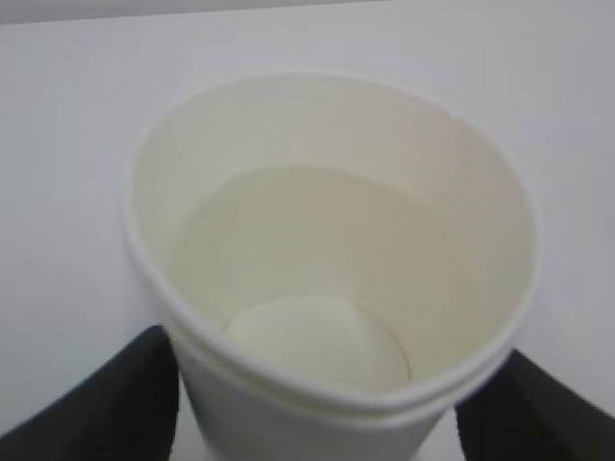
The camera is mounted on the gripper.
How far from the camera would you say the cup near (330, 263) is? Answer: 15.3 cm
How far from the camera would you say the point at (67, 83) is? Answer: 28.0 cm
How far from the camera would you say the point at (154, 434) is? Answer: 10.4 cm
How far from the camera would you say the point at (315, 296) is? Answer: 16.3 cm
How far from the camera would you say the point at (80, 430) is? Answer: 7.8 cm
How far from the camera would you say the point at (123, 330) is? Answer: 17.5 cm
